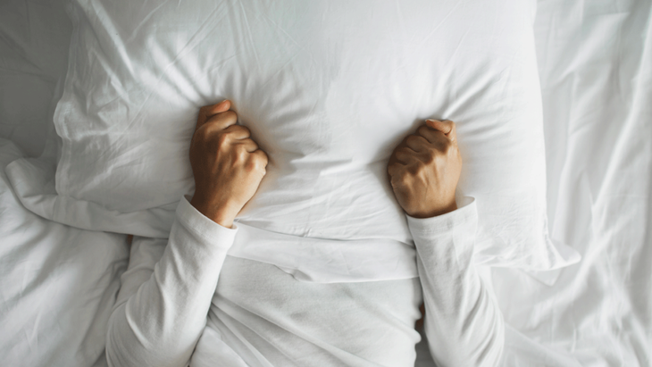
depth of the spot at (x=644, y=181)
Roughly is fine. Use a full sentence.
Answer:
In camera coordinates, the spot at (x=644, y=181) has a depth of 63 cm.
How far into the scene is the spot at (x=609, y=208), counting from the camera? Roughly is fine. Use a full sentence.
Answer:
The distance from the camera to the spot at (x=609, y=208) is 64 cm.
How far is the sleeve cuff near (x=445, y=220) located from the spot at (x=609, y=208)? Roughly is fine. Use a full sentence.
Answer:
Measured point to point, the sleeve cuff near (x=445, y=220) and the spot at (x=609, y=208) are 29 cm apart.
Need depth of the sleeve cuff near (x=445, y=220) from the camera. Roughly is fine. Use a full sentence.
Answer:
The camera's distance to the sleeve cuff near (x=445, y=220) comes out to 53 cm.
